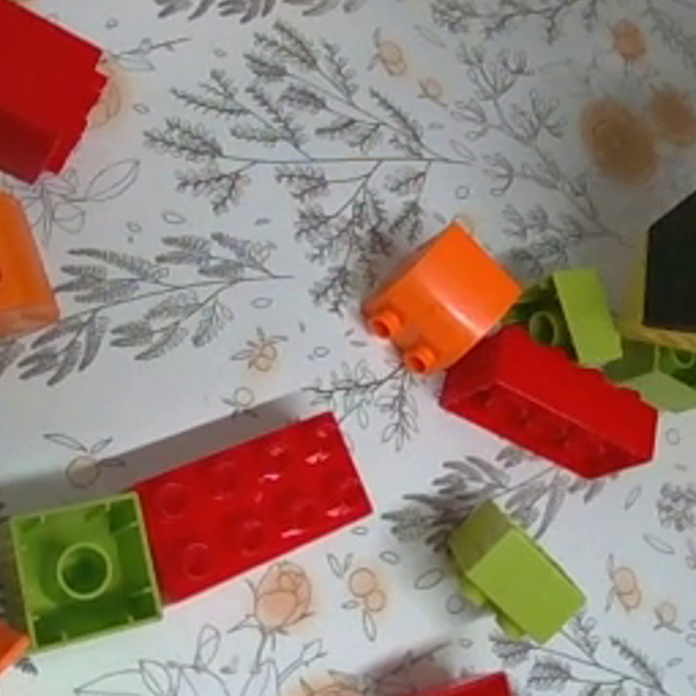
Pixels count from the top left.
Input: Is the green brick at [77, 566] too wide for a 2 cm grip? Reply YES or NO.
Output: YES.
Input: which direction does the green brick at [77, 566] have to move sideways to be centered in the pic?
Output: Right.
